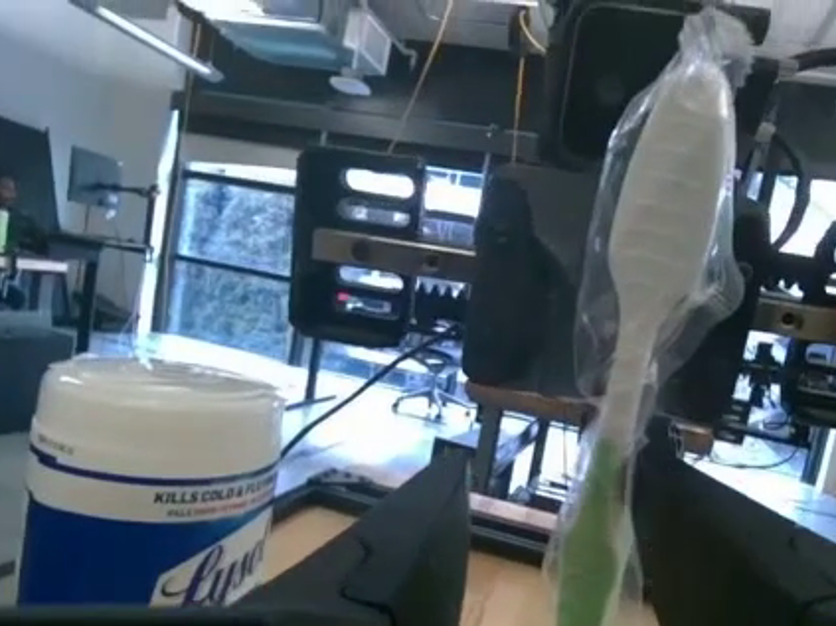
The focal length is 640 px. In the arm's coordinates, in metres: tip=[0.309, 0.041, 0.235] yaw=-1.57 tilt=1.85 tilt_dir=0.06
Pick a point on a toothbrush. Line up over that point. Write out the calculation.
Toothbrush: pixel (639, 314)
Going straight down, the gripper lands at: (557, 472)
Error right in the picture ~ 0.006 m
Error up in the picture ~ -0.008 m (as if seen from straight overhead; perspective puts the point's pixel above the landing spot)
Picture right, in the arm's axes = (cos(yaw), sin(yaw)) = (cos(-1.57), sin(-1.57)) = (0.001, -1.000)
Picture up, in the arm's axes = (-sin(yaw), cos(yaw)) = (1.000, 0.001)
Move = error right * picture right + error up * picture up = 0.006 * (0.001, -1.000) + (-0.008) * (1.000, 0.001) = (-0.008, -0.006) m
Target = tip + move = (0.309, 0.041) + (-0.008, -0.006) = (0.301, 0.035) m
Length of the move = sqrt((-0.008)**2 + (-0.006)**2) = 0.010 m
Lined up before moving (within 0.02 m)? 0.010 < 0.02, so yes
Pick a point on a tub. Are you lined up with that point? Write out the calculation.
Tub: pixel (149, 492)
Going straight down, the gripper lands at: (557, 472)
Error right in the picture ~ -0.144 m
Error up in the picture ~ 0.150 m (as if seen from straight overhead; perspective puts the point's pixel below the landing spot)
Picture right, in the arm's axes = (cos(yaw), sin(yaw)) = (cos(-1.57), sin(-1.57)) = (0.001, -1.000)
Picture up, in the arm's axes = (-sin(yaw), cos(yaw)) = (1.000, 0.001)
Move = error right * picture right + error up * picture up = -0.144 * (0.001, -1.000) + 0.150 * (1.000, 0.001) = (0.150, 0.144) m
Target = tip + move = (0.309, 0.041) + (0.150, 0.144) = (0.459, 0.185) m
Length of the move = sqrt(0.150**2 + 0.144**2) = 0.208 m
Lined up (within 0.02 m)? 0.208 >= 0.02, so no
